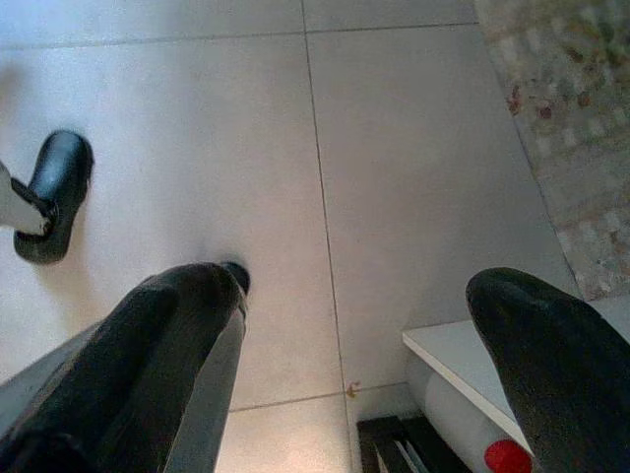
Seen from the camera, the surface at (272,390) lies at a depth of 629mm.
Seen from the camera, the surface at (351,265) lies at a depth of 616mm.
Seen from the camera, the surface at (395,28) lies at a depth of 599mm.
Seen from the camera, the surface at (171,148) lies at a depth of 577mm.
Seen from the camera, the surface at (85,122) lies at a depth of 563mm.
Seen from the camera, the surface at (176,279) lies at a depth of 79mm.
